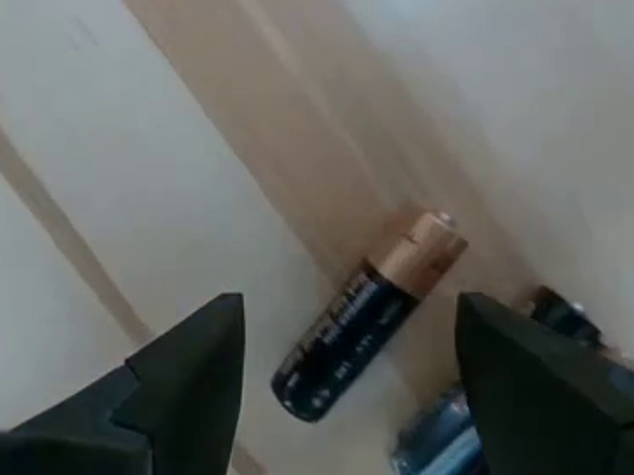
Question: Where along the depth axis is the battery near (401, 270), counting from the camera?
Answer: Somewhere near 10.9 cm.

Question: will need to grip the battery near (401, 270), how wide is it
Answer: About 1.3 cm, judging by the image.

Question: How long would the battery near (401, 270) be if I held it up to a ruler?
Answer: I'd put the battery near (401, 270) at 5.1 cm.

